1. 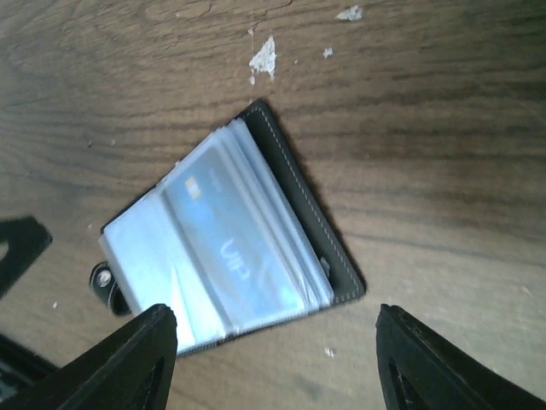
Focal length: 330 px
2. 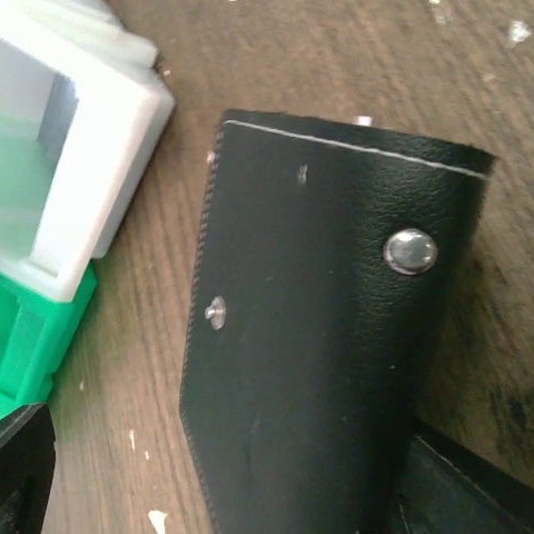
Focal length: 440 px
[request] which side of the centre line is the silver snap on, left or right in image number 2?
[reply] right
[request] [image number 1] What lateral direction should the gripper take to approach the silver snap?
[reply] left
